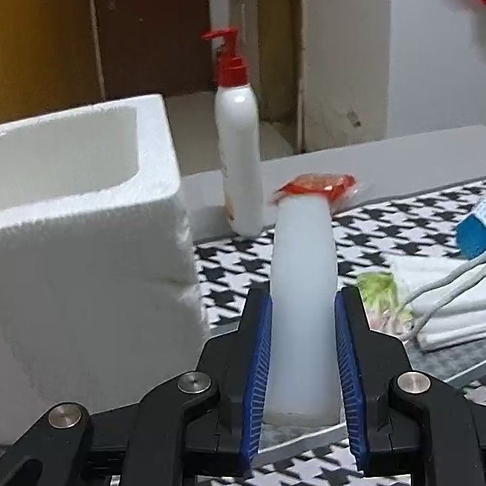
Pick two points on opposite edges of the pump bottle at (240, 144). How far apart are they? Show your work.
Actual size: about 19.8 cm
Edges: (226, 28), (251, 235)
Size in the image = sqrt((251 - 226)^2 + (235 - 28)^2) = 209 px
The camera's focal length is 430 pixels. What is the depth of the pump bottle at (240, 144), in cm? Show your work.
Depth = focal length * actual size / size in the image = 430 * 19.8 / 209 = 40.7 cm
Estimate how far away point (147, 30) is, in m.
3.385
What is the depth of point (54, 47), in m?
1.770
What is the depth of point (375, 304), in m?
0.288
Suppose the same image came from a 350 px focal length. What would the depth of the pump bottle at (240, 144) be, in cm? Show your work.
Depth = focal length * actual size / size in the image = 350 * 19.8 / 209 = 33.2 cm
